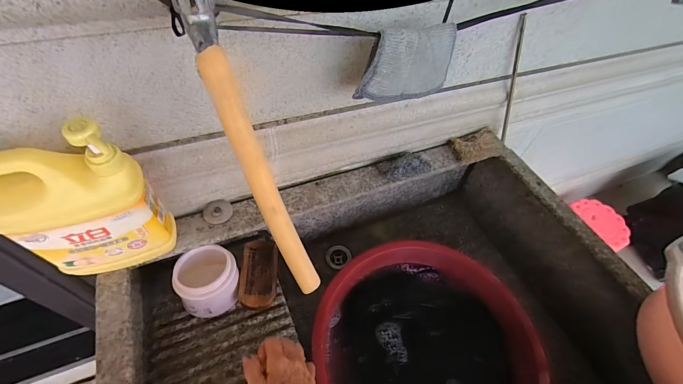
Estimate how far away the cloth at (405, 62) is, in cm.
40.5
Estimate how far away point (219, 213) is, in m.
0.54
